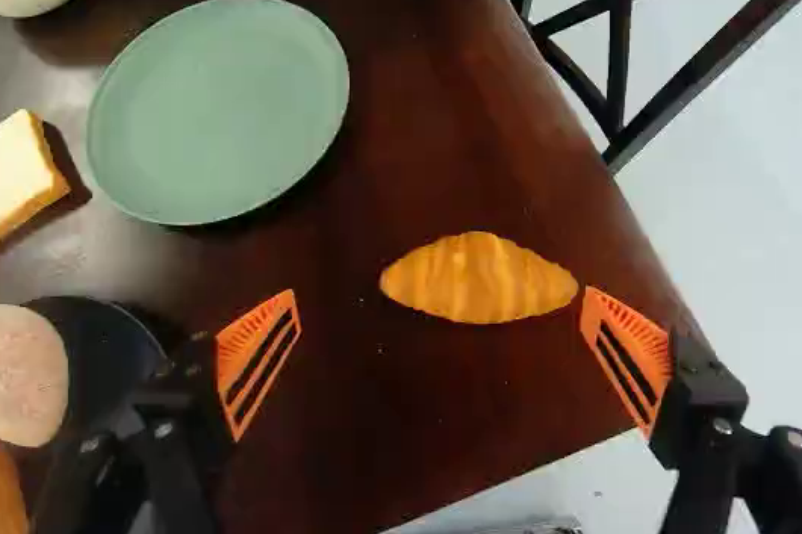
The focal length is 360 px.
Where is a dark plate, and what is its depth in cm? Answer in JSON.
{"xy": [146, 353], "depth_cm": 27.2}
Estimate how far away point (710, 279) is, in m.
1.016
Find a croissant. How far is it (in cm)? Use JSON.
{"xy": [478, 280], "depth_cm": 24.4}
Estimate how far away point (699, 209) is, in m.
1.080
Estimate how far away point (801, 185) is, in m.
1.089
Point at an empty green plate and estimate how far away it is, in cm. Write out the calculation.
Location: (218, 108)
Endpoints: (87, 150), (347, 70)
Span in pixels = √((347 - 87)² + (150 - 70)²) = 272 px
Physical span ≈ 25.6 cm
Depth = focal length × physical span / span in pixels = 360 × 25.6 / 272 = 33.9 cm
